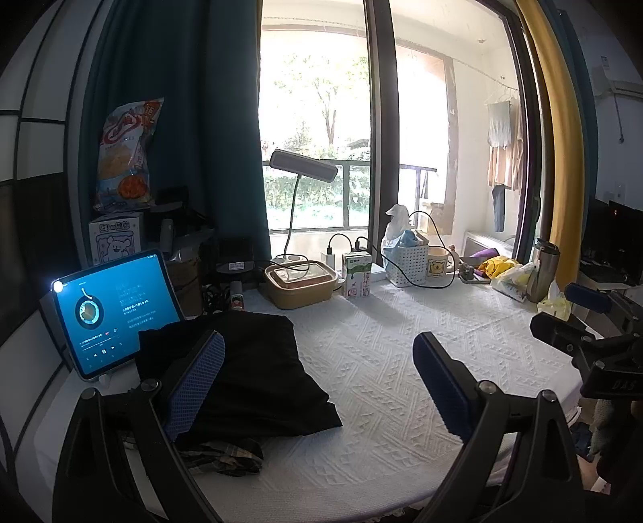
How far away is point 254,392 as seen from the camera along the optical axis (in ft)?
0.858

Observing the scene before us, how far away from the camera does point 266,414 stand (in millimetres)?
241

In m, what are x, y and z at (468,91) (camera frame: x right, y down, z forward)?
(1.482, -1.725, 1.644)

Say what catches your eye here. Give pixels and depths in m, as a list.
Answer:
- plaid garment (225,459): 0.187 m

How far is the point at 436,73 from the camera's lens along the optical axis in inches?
66.84

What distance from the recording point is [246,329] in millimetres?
357

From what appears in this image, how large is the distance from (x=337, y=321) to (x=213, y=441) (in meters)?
0.357

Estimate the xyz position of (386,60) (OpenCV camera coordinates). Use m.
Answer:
(0.208, -0.630, 0.543)

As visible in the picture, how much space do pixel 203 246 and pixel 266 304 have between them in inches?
8.08

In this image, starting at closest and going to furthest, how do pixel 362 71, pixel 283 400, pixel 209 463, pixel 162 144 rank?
pixel 209 463, pixel 283 400, pixel 162 144, pixel 362 71

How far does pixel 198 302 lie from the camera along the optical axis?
1.579 ft

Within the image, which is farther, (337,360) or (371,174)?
(371,174)

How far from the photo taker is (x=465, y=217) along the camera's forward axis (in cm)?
221.1

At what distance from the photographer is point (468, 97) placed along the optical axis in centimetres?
167.4

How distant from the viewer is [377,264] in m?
0.772

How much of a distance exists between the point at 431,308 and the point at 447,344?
0.457 ft

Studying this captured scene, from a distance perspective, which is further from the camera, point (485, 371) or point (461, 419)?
point (485, 371)

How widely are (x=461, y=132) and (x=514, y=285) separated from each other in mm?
2144
